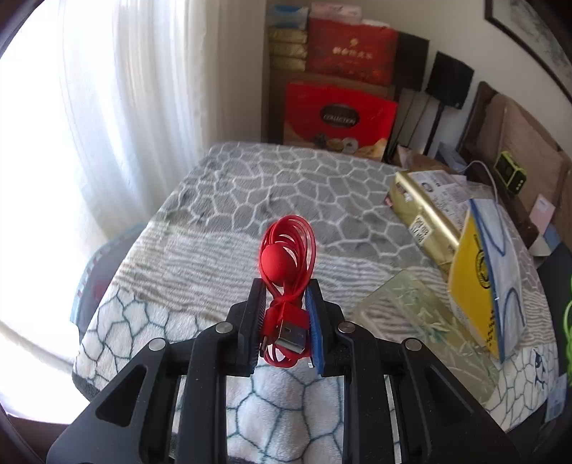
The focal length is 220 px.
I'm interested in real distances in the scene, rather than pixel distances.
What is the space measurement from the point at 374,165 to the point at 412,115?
2.659 feet

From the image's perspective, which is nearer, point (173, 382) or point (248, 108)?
point (173, 382)

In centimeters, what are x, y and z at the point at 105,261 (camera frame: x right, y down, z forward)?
(-35.0, 5.8, 32.2)

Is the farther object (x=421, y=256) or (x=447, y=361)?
(x=421, y=256)

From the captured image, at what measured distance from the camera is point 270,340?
0.09 meters

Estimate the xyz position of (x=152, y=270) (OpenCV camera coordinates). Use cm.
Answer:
(-12.3, 3.6, 17.7)

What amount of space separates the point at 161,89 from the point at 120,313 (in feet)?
1.12

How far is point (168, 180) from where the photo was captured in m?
0.41

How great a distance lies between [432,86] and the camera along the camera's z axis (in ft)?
2.04

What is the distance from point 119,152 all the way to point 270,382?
0.42 metres

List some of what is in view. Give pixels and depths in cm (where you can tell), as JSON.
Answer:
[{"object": "coiled red cable", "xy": [290, 246]}, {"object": "bed", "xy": [250, 185], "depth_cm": 26.6}]

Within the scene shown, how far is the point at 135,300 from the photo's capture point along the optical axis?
15.4cm

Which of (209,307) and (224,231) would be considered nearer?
(209,307)

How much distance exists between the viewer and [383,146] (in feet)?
1.98

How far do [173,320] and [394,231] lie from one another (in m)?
0.23

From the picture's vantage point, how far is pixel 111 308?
14.4 cm

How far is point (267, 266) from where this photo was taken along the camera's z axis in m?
0.11

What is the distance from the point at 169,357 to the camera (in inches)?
2.53
